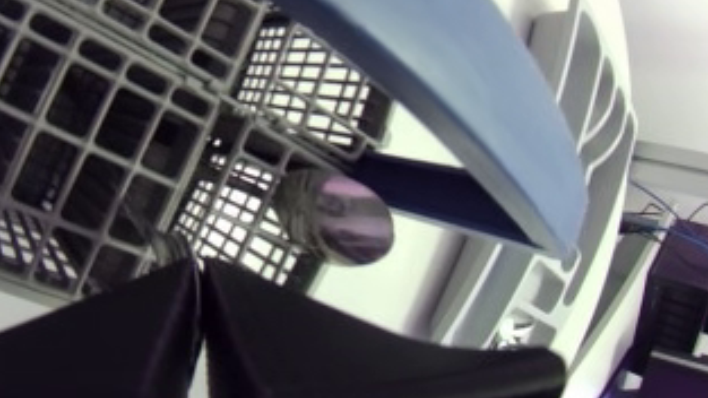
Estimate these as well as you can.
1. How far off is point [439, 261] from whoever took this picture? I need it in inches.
17.6
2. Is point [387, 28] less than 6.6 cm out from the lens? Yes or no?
yes
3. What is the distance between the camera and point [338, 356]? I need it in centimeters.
5.6
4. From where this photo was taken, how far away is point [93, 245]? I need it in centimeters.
12.5
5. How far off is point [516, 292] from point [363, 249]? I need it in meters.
0.379
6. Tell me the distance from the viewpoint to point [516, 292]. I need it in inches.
19.0
